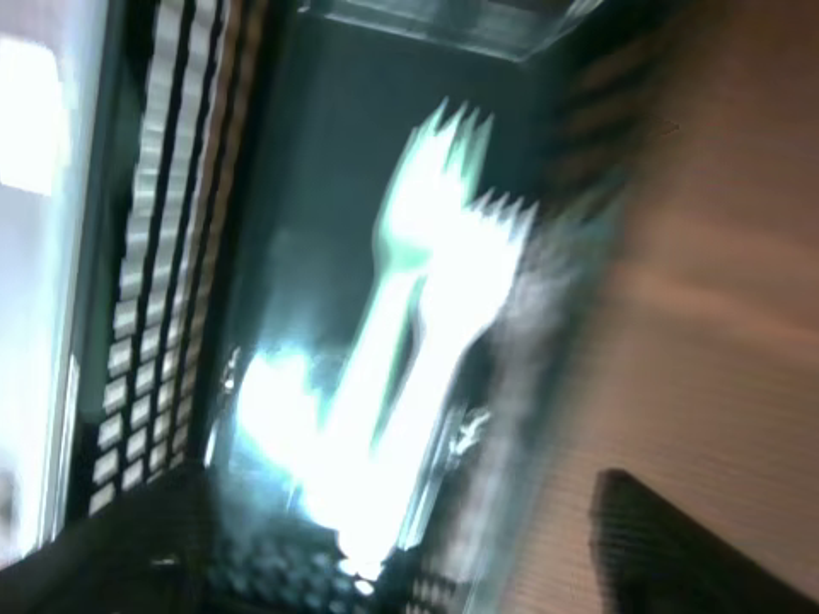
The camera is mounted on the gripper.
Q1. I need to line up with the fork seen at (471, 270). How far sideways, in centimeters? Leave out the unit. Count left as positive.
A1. -2.8

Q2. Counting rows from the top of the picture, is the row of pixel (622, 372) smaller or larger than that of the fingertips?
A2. smaller

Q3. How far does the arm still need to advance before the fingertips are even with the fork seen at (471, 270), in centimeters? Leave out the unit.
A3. 14.1

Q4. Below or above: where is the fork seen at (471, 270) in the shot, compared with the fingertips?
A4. above

